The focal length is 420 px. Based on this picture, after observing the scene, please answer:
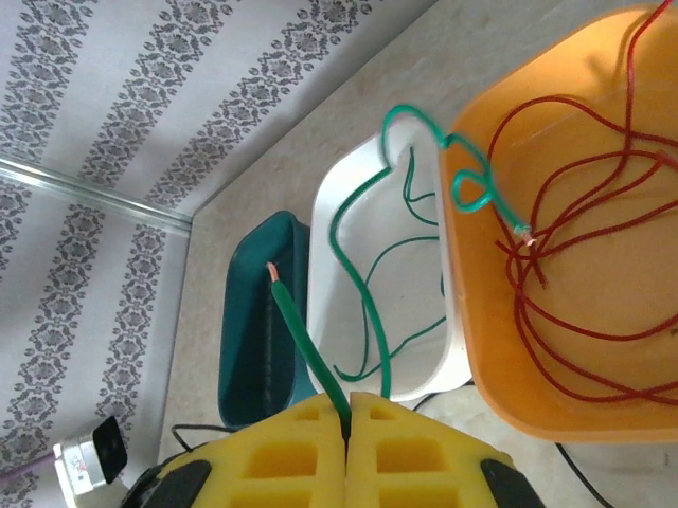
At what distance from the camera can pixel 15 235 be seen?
77.0 centimetres

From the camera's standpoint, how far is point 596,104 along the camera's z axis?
0.301 metres

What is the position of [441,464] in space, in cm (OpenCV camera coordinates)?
(1.6, 3.3, 6.6)

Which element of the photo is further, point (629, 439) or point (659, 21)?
point (659, 21)

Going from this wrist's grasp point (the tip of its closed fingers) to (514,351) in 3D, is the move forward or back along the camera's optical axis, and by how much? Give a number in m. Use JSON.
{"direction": "forward", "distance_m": 0.192}

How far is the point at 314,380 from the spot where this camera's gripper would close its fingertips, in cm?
29.1

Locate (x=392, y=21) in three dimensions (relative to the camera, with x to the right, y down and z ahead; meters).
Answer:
(0.070, -0.310, 0.541)

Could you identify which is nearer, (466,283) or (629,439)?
(629,439)

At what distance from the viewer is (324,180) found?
447 millimetres

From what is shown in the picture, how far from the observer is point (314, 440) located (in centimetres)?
7.0

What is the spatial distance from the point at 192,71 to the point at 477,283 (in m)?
0.538

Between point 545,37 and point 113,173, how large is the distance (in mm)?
791

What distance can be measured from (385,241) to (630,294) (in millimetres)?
231

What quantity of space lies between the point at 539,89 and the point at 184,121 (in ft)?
1.925

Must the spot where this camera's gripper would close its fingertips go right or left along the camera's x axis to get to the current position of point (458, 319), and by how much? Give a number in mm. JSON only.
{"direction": "right", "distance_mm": 80}

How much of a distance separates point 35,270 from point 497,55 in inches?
33.21

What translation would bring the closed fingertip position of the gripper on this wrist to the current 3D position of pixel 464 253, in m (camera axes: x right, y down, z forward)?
(0.088, -0.039, 0.201)

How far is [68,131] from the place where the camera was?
725 mm

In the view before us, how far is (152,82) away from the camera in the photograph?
0.631 metres

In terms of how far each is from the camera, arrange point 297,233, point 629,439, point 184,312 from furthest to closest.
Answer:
point 184,312, point 297,233, point 629,439

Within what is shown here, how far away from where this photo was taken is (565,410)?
26.1cm

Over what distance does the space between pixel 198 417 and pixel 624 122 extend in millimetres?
674

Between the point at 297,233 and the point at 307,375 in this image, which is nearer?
the point at 307,375

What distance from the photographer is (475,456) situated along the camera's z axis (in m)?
0.064

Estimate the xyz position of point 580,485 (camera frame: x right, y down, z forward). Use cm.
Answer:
(14.9, 14.1, 25.5)

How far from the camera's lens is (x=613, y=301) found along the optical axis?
26.5 cm

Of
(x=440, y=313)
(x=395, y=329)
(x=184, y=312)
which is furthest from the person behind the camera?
(x=184, y=312)
